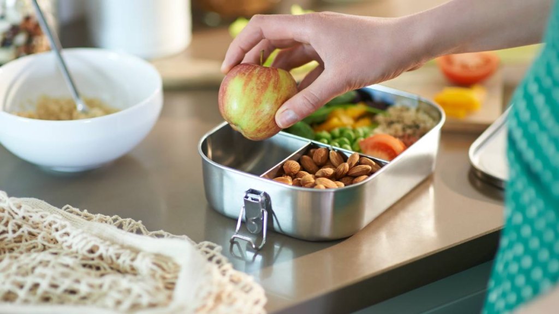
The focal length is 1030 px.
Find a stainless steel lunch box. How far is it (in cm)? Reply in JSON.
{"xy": [305, 204], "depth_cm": 87.8}
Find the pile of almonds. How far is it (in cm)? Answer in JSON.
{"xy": [326, 170], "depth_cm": 92.5}
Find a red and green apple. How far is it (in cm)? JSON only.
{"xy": [255, 98], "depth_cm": 90.7}
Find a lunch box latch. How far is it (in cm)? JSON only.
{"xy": [254, 217], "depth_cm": 90.1}
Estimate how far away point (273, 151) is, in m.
1.004
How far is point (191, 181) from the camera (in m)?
1.014
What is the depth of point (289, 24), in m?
0.920
